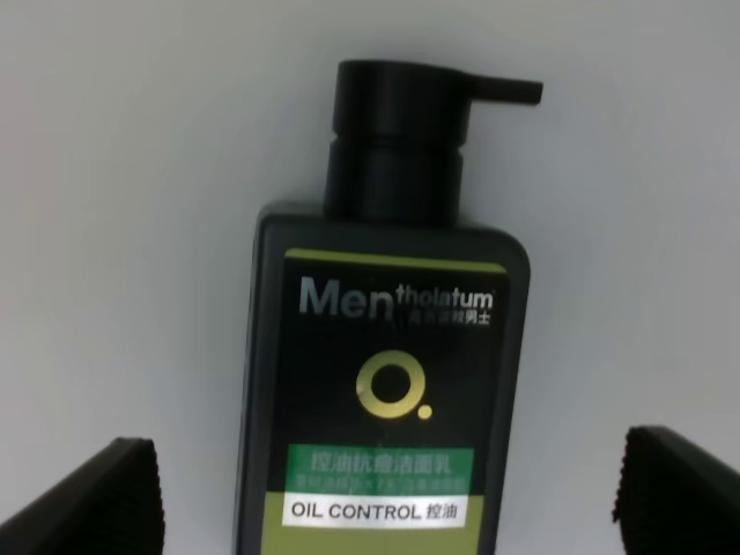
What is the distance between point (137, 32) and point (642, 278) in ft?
0.452

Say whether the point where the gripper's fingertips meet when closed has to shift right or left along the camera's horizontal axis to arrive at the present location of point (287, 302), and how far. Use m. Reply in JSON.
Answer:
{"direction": "left", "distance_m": 0.020}

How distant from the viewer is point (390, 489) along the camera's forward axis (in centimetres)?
14.3

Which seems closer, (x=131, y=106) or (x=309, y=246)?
(x=309, y=246)

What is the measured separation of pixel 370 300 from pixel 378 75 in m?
0.042

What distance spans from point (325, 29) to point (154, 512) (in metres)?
0.108

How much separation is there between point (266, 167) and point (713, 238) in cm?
12.0

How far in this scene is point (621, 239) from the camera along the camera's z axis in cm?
18.4

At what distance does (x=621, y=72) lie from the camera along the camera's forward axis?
17.6cm

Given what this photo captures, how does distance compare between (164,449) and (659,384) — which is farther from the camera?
(659,384)

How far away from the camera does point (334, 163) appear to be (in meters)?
0.141

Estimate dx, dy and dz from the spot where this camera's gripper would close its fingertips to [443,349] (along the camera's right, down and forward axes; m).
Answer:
(0.010, -0.016, 0.014)

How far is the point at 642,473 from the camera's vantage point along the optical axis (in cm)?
11.3

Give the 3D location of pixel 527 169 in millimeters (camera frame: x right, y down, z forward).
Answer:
(38, -28, 176)

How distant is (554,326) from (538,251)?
0.021 m

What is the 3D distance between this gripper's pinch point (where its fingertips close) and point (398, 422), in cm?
1.6

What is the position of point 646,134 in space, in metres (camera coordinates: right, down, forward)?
(0.069, -0.037, 0.181)

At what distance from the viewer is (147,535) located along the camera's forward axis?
11.1 centimetres

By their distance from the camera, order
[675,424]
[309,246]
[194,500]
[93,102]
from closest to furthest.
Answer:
[309,246] < [93,102] < [194,500] < [675,424]

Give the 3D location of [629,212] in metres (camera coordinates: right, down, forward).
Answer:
(0.066, -0.018, 0.184)

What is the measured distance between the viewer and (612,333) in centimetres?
18.9

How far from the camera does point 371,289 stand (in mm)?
133

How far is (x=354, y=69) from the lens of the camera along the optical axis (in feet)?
0.447

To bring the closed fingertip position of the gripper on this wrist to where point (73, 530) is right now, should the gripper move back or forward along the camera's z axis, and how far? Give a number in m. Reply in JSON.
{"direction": "back", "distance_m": 0.035}

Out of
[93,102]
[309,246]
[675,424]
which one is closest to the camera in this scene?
[309,246]

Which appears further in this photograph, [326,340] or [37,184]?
[37,184]
